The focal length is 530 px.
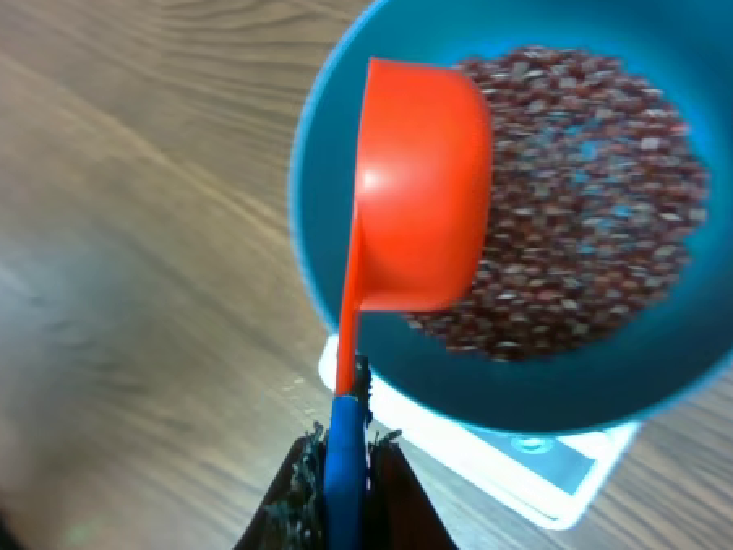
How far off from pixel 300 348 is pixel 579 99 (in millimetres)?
208

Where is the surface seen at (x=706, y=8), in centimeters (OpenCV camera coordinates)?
(10.3, -8.1, 15.9)

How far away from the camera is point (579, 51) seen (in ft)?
0.690

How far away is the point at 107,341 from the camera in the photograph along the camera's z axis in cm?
40.1

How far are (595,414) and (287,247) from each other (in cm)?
21.1

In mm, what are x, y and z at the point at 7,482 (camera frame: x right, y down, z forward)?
(-319, 184, 461)

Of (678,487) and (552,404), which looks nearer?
(552,404)

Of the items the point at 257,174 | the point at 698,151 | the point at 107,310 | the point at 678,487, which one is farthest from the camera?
the point at 107,310

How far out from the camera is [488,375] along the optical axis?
0.707 feet

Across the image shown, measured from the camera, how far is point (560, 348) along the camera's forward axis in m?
0.215

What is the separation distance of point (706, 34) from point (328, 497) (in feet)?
0.603

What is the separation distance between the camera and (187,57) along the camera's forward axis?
1.182 ft

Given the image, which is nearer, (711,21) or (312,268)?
(711,21)

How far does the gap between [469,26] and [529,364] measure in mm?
140

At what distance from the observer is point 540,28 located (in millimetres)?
211

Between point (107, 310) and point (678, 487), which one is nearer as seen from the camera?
point (678, 487)

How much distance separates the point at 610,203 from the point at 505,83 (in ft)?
0.216

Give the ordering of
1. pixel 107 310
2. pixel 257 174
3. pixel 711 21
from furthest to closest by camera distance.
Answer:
pixel 107 310
pixel 257 174
pixel 711 21

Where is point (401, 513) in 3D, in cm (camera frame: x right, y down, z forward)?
(0.4, 3.0, 6.6)

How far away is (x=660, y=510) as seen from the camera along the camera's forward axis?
0.249 meters

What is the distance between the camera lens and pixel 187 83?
36.1 cm

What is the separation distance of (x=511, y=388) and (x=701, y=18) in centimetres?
14.1

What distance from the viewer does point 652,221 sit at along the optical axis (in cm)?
20.3
